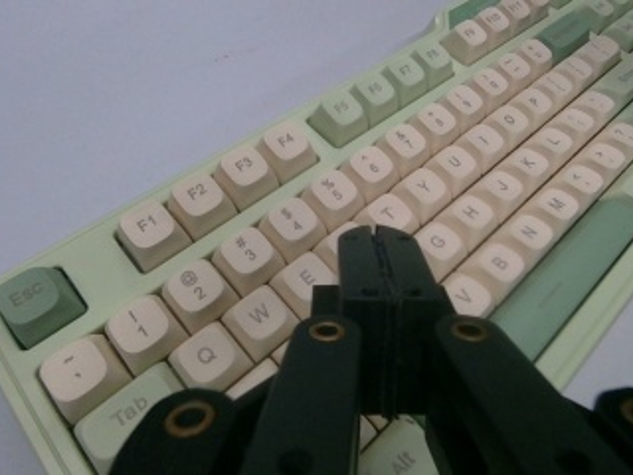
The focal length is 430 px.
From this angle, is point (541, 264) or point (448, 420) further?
point (541, 264)

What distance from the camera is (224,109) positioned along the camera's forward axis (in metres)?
0.225

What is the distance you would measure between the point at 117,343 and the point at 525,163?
0.157m

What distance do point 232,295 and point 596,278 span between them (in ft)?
0.402

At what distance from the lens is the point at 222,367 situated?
0.121 meters

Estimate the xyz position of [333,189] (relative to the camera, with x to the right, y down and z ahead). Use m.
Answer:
(0.006, -0.017, 0.152)

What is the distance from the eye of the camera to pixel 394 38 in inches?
10.42

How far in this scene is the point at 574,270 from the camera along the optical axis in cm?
14.3

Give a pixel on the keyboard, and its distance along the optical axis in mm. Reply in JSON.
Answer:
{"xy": [206, 198], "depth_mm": 145}

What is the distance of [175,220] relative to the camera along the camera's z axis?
5.57 inches

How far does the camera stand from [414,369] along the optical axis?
0.076 metres

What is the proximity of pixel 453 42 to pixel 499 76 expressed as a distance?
0.030 metres

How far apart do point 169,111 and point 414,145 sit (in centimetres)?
13.1

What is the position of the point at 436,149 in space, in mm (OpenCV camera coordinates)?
(48, -36, 172)

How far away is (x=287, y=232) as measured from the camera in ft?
0.466

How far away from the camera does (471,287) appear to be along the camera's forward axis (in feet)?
0.449

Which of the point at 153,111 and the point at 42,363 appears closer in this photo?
the point at 42,363

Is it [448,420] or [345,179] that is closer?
[448,420]
